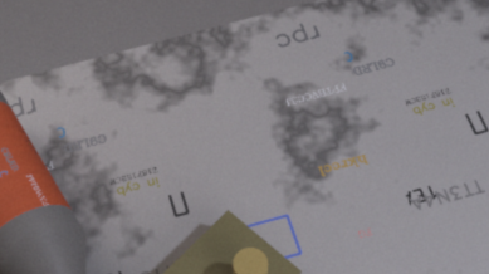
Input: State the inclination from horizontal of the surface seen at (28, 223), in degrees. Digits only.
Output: 6
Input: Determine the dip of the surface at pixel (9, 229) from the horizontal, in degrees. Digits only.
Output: 16
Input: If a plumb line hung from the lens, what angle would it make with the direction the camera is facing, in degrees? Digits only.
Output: 30
